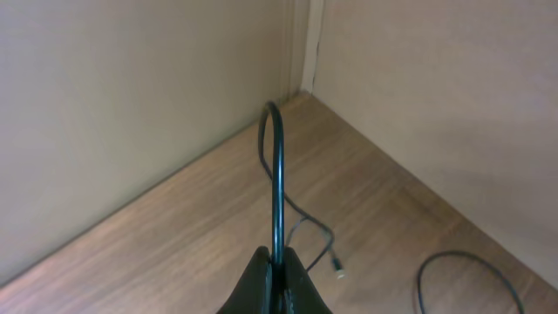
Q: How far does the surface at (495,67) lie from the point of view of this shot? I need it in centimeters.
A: 31.6 centimeters.
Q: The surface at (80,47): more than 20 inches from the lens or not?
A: No.
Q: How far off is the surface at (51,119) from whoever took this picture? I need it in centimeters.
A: 32.5 centimeters.
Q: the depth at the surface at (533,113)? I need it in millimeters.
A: 313 millimeters.
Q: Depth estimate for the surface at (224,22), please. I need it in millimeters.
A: 395 millimeters.
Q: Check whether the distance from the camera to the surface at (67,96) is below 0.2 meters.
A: No.
